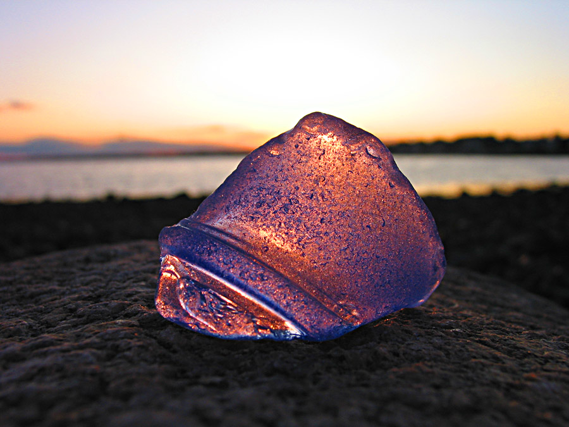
[request] How far from the sea glass @ (302, 241) is the point at (224, 252)? (in meters) Round it. Answer in a sentence.
[reply] I'd say 0.01 m.
[request] What depth would a depth sensor at the camera report for the sea glass @ (302, 241)? (in meters) Round it. Answer in a sentence.
[reply] That's 0.07 m.
[request] Tell me how far into the scene the point at (229, 206) sits, measured from the camera. (in meters) Round it. Tell me briefly.
[reply] Maybe 0.07 m.
